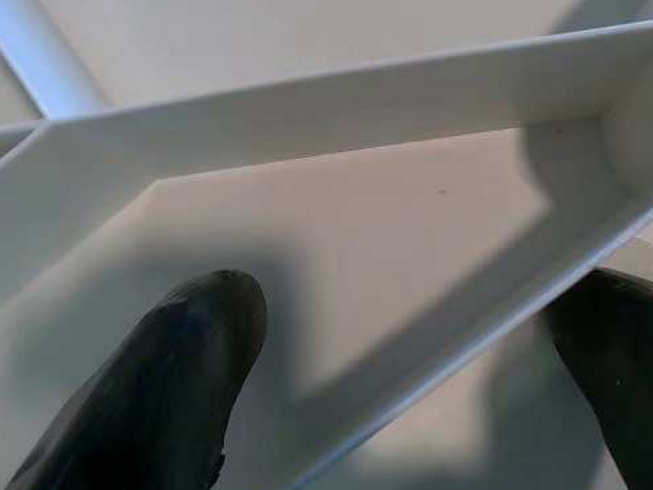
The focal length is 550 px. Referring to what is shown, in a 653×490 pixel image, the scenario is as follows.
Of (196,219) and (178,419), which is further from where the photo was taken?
(196,219)

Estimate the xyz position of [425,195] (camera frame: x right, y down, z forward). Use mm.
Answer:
(21, -10, 114)

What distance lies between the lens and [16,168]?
99 mm

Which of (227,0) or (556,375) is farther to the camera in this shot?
(227,0)

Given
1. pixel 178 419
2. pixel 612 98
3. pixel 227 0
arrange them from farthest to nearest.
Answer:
pixel 227 0
pixel 612 98
pixel 178 419

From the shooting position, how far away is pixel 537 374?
0.101m

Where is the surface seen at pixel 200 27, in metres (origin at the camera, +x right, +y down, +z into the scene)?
(-0.031, -0.053, 0.133)

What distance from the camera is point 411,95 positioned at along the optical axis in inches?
3.82

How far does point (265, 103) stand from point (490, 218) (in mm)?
50

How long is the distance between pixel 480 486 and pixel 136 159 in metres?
0.092

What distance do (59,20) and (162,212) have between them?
0.062 m

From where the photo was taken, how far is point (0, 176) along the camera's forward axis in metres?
0.098

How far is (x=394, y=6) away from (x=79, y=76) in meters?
0.077

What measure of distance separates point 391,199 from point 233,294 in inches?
1.67

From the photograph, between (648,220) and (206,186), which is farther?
(206,186)

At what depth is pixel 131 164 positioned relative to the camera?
11.4cm

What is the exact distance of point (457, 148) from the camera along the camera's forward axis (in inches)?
4.45

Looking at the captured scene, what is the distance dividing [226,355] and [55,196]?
52mm

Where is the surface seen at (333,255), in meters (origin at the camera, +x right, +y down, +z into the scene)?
(0.002, 0.002, 0.114)

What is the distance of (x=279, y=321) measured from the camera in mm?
112

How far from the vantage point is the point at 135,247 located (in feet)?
0.396

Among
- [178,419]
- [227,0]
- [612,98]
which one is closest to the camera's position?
[178,419]

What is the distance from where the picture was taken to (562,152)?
0.109 m
